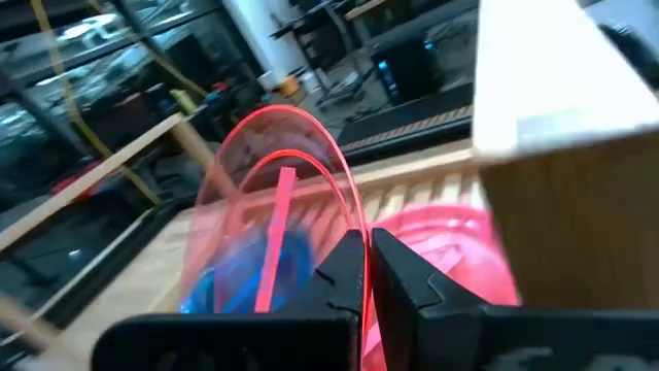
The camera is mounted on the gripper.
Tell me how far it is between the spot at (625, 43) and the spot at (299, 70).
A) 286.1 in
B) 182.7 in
B)
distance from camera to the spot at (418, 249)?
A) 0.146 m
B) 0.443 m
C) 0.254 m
C)
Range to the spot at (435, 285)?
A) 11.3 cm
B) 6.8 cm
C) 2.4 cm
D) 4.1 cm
B)
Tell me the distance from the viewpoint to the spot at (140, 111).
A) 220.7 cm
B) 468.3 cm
A)
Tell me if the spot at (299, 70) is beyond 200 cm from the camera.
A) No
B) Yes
B)
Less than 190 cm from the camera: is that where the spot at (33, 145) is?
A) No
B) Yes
A)
